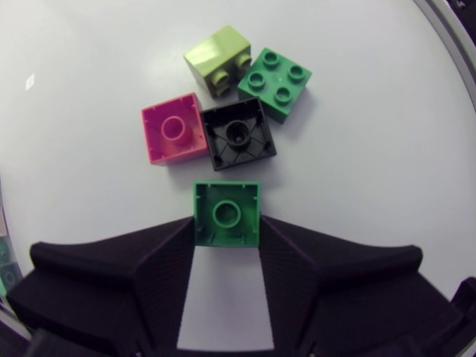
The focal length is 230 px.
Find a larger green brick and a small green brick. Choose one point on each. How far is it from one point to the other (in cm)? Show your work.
Larger green brick: pixel (276, 83), depth ~ 11.5 cm
Small green brick: pixel (226, 210), depth ~ 10.9 cm
Offset across the image ~ 7.2 cm
Depth offset = 11.5 - 10.9 = 0.6 cm
Distance = sqrt(offset across the image**2 + depth offset**2) = sqrt(7.2**2 + 0.6**2) = 7.2 cm
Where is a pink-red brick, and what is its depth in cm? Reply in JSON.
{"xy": [174, 126], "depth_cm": 12.0}
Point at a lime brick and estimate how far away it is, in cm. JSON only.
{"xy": [218, 58], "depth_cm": 10.6}
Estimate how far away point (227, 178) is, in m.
0.131
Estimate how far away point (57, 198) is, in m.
0.143
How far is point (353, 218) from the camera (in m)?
0.121
